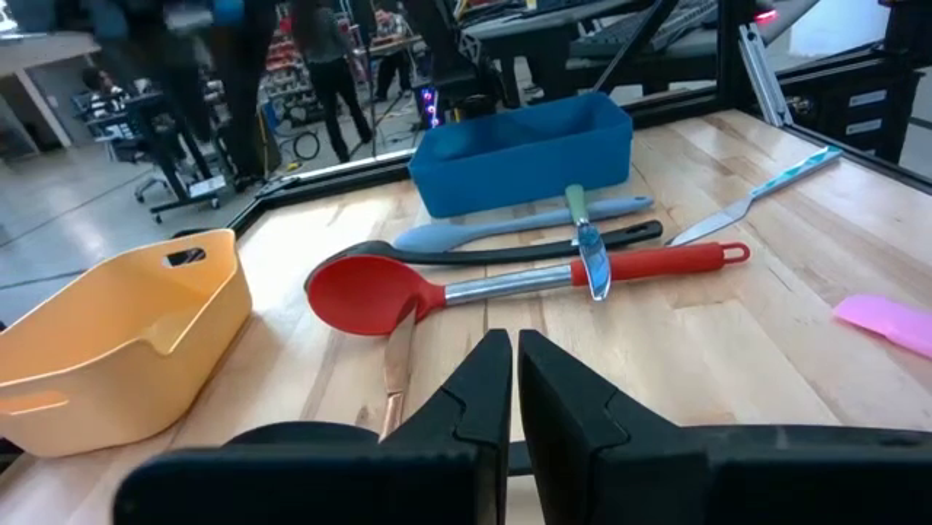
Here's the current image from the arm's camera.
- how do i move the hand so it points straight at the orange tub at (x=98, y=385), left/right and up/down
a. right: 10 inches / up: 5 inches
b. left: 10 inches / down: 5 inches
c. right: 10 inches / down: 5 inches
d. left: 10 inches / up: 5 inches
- b
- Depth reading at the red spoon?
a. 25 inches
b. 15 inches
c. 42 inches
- b
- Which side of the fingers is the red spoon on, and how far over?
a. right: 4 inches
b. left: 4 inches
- b
